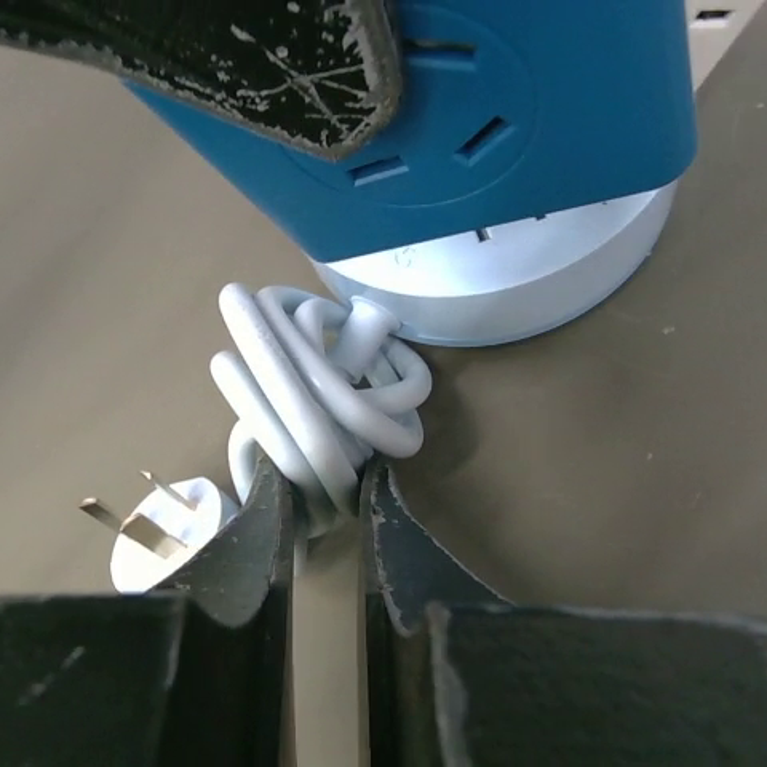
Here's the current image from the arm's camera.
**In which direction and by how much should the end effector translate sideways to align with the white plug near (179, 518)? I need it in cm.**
Left: 4.1 cm.

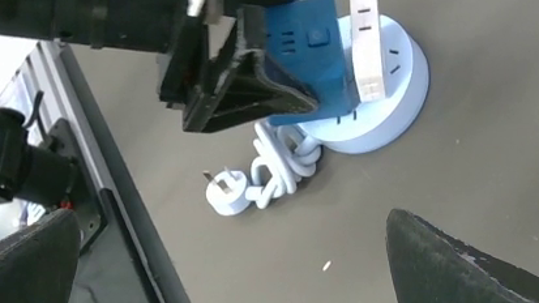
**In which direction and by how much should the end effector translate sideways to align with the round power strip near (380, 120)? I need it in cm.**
Right: 9.4 cm.

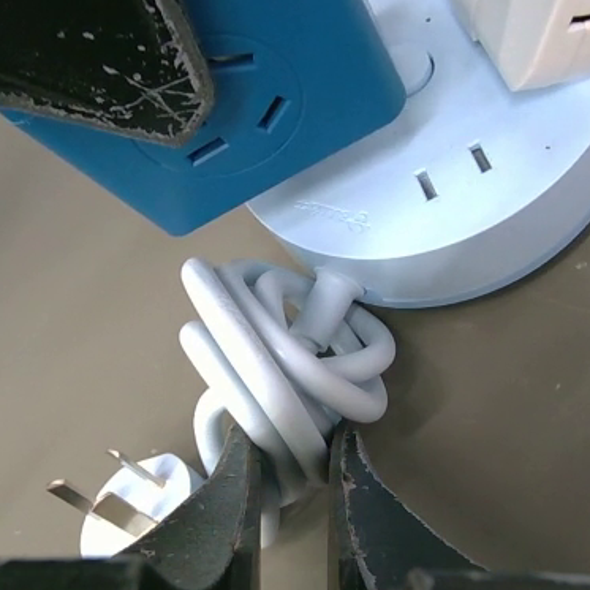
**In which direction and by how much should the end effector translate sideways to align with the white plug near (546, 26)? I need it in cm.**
Right: 4.5 cm.

